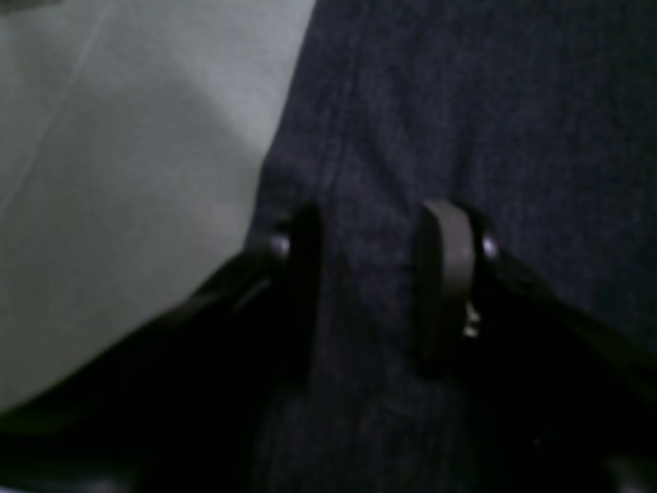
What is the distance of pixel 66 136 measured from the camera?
0.162m

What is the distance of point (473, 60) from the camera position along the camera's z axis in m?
0.129

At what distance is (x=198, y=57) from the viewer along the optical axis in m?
0.154

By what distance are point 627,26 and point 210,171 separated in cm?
15.3

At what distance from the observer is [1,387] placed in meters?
0.144

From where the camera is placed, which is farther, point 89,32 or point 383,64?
point 89,32

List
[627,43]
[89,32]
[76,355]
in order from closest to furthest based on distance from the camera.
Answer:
[627,43] → [76,355] → [89,32]

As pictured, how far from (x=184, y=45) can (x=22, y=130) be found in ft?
0.253

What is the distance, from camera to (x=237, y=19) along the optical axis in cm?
15.4

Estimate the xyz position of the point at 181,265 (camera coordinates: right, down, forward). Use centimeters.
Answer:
(-5.0, 0.7, 13.5)

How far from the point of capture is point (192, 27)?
0.519 ft

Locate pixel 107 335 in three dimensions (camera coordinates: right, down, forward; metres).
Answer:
(-0.075, 0.030, 0.136)

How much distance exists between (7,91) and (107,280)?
10.6 cm

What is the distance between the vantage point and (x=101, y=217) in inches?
5.86

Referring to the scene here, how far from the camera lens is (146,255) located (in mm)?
140

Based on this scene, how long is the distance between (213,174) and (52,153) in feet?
0.241

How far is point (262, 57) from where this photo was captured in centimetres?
14.8

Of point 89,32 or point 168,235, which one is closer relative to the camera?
point 168,235

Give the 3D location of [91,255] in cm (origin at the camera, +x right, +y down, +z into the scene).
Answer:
(-8.5, 0.3, 14.6)

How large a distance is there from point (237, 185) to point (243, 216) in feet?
0.040

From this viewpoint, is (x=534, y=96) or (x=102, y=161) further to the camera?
(x=102, y=161)

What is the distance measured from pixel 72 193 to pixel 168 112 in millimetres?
48

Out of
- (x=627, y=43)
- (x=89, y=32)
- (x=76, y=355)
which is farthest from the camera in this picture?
(x=89, y=32)
